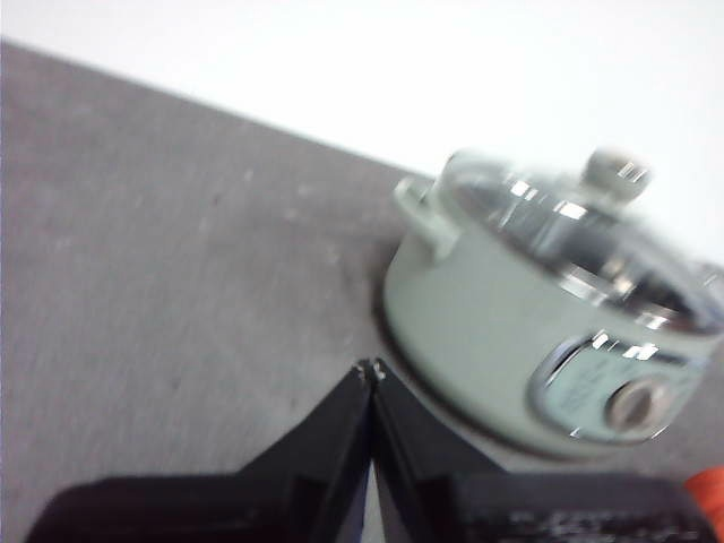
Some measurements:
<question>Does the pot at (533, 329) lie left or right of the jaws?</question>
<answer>Right.</answer>
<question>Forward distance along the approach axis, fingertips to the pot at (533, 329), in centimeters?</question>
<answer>17.9 centimeters.</answer>
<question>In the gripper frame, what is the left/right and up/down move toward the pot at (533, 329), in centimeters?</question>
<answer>10.4 centimeters right / 7.7 centimeters down.</answer>
